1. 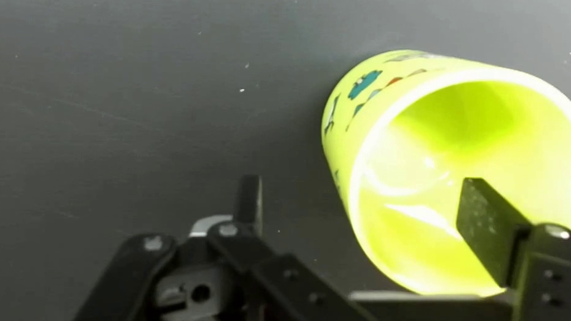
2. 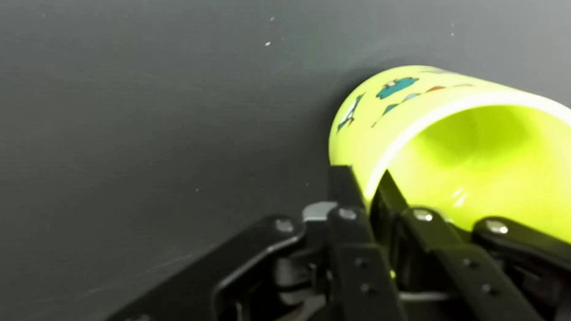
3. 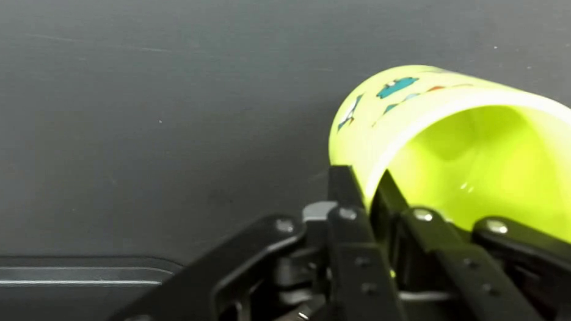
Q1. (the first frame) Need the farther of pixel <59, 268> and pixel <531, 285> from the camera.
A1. Pixel <59, 268>, I'd say.

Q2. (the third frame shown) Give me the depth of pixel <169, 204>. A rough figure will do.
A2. 369 mm, roughly.

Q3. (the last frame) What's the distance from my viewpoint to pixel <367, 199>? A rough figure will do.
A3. Around 152 mm.

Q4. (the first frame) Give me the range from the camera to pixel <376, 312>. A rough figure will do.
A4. Roughly 92 mm from the viewpoint.

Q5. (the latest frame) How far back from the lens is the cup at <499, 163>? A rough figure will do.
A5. It's 213 mm away.

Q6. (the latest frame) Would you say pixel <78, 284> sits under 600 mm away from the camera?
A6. Yes

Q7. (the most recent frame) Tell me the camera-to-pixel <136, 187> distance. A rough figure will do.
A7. Looks like 363 mm.

